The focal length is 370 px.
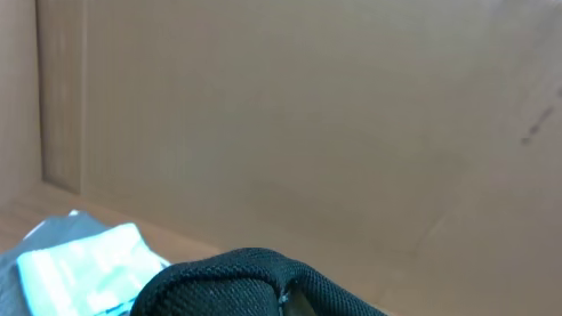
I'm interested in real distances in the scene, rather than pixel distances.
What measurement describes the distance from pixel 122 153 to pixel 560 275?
3.406ft

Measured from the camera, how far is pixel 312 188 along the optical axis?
82.0cm

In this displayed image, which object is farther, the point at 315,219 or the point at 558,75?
the point at 315,219

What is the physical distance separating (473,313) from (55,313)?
927mm

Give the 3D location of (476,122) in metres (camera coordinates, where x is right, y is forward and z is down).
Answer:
(0.368, 0.704, -0.066)

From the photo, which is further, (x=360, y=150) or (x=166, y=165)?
(x=166, y=165)

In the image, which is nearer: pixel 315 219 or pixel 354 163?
pixel 354 163

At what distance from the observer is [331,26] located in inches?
25.79

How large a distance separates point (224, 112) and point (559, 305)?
35.69 inches

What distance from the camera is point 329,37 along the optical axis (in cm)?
66.4

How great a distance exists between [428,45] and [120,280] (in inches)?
27.11

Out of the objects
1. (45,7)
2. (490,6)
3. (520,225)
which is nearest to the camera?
(490,6)

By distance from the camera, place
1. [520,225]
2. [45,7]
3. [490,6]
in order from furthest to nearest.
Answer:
[520,225], [45,7], [490,6]

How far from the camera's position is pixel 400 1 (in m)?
0.621

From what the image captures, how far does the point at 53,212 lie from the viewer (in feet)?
2.798

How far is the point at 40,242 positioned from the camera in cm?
70.1

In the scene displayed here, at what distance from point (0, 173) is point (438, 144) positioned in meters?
0.915

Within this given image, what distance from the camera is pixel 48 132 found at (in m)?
0.849

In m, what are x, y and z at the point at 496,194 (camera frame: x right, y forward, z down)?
(0.446, 0.774, 0.076)

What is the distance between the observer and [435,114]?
70.5 cm

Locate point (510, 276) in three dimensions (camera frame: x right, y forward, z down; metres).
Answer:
(0.534, 0.868, 0.277)

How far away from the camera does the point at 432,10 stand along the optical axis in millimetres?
621

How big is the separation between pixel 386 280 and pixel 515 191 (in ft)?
1.172
